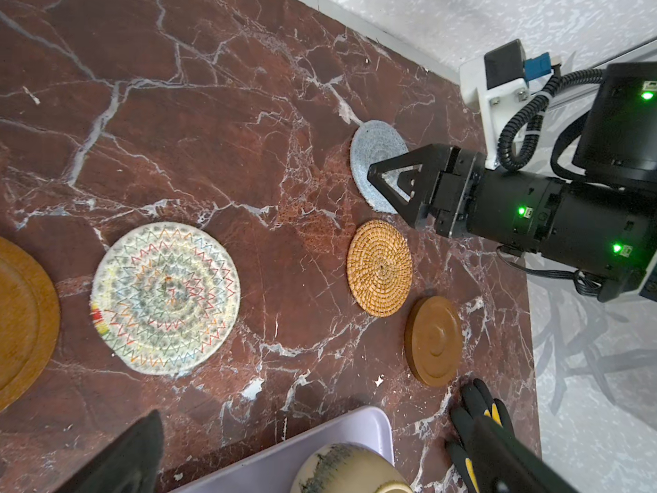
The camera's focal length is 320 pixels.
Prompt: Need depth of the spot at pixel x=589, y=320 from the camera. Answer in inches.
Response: Estimated at 23.9 in.

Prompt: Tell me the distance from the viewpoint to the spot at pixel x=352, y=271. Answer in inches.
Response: It's about 13.8 in away.

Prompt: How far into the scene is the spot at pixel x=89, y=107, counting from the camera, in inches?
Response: Roughly 8.8 in from the viewpoint.

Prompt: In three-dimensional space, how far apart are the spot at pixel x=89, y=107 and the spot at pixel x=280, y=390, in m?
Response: Around 0.261 m.

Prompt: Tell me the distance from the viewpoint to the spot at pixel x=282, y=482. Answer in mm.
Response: The spot at pixel x=282, y=482 sits about 281 mm away.

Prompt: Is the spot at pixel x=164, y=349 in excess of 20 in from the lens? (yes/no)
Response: no

